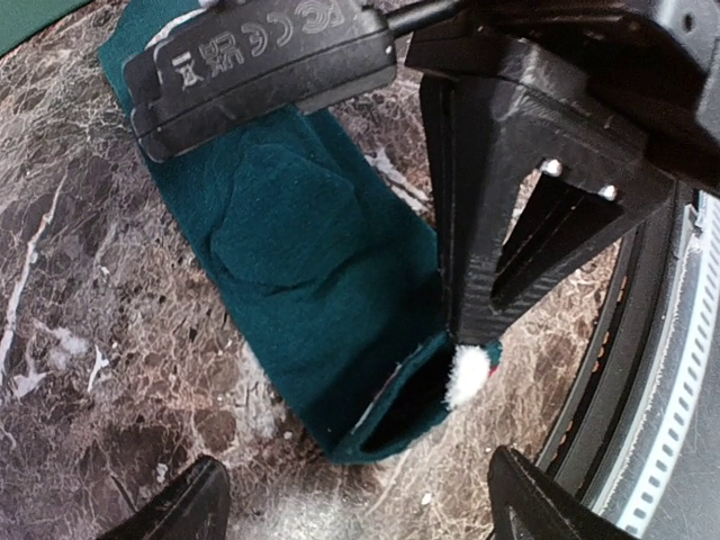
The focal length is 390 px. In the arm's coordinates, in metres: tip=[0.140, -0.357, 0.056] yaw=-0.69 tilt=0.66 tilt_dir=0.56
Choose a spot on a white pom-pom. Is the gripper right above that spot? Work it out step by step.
White pom-pom: at (470, 362)
Where the gripper would land: (330, 438)
Error right in the picture ~ 0.038 m
Error up in the picture ~ 0.028 m
Picture right, in the arm's axes = (cos(yaw), sin(yaw)) = (cos(-0.69), sin(-0.69)) = (0.771, -0.637)
Picture up, in the arm's axes = (-sin(yaw), cos(yaw)) = (0.637, 0.771)
Move = error right * picture right + error up * picture up = 0.038 * (0.771, -0.637) + 0.028 * (0.637, 0.771) = (0.047, -0.003) m
Goal = tip + move = (0.140, -0.357) + (0.047, -0.003) = (0.187, -0.360) m
Length of the move = sqrt(0.047**2 + (-0.003)**2) = 0.047 m
Lined up (within 0.02 m)? 0.047 >= 0.02, so no
